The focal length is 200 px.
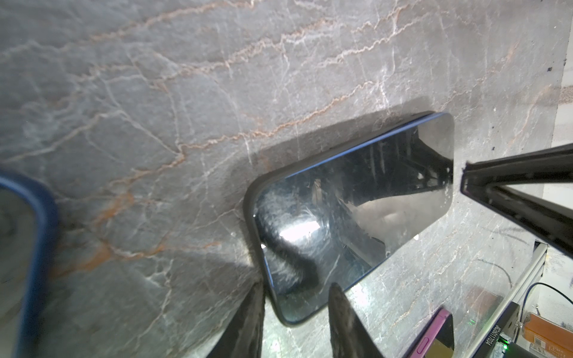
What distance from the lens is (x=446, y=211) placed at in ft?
0.506

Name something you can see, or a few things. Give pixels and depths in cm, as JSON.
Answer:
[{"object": "black phone case", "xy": [249, 202], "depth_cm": 7.9}]

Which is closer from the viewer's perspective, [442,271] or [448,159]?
[448,159]

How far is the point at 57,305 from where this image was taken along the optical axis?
62 mm

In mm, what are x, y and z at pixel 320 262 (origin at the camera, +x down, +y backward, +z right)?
(40, -98, 13)

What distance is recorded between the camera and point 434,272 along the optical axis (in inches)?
7.52

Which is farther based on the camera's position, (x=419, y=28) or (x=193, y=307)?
(x=419, y=28)

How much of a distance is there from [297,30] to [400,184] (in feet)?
0.309

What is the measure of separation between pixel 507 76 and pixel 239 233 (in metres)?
0.310

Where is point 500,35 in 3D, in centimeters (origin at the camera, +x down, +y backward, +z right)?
(-12.7, -19.2, 19.9)

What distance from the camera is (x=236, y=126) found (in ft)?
0.268

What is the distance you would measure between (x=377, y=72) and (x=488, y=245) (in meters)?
0.289

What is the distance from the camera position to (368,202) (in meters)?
0.108

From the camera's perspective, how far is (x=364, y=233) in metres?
0.111

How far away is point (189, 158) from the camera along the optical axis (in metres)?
0.075

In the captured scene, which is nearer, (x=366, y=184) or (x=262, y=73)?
(x=262, y=73)

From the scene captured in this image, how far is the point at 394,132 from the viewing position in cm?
10.8
